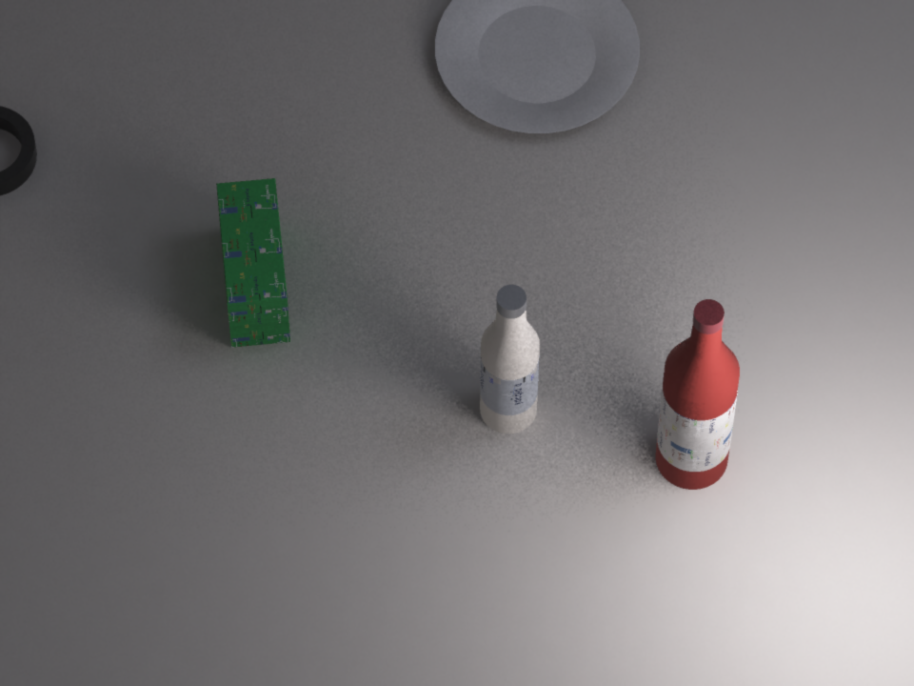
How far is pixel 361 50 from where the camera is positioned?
13.761 ft

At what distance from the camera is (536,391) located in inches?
154.11

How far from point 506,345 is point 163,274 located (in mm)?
442

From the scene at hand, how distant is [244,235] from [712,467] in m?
0.550

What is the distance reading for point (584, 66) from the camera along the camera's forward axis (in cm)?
417.9

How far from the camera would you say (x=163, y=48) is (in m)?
4.195

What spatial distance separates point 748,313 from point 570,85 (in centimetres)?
34.5

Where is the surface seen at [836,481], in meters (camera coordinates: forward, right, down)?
(3.925, 0.396, 0.144)

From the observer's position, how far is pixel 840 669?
3818mm

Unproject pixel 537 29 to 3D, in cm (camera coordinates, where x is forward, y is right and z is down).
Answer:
(420.4, 9.0, -35.0)

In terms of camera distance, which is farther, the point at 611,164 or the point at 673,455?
the point at 611,164

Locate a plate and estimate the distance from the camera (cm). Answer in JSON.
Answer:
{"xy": [537, 60], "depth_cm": 418.3}

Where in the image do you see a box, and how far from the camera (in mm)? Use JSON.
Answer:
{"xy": [253, 262], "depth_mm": 3948}

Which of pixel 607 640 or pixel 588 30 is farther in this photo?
pixel 588 30

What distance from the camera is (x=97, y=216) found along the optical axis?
4.085m

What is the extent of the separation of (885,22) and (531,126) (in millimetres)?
426

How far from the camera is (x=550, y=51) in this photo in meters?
4.189

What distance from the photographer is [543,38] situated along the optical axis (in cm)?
419.8
